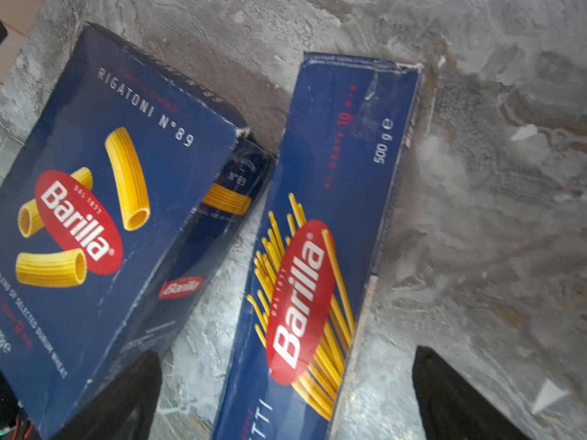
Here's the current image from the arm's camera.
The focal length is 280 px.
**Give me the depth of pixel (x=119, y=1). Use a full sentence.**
In this image, the depth of pixel (x=119, y=1) is roughly 26.1 cm.

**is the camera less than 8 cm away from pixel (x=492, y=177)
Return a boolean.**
False

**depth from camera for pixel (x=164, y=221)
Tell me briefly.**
Pixel (x=164, y=221) sits 14.4 cm from the camera.

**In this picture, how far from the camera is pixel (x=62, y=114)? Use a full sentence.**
From where the picture was taken, pixel (x=62, y=114) is about 17.1 cm away.

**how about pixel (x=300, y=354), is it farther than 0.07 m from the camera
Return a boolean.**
True

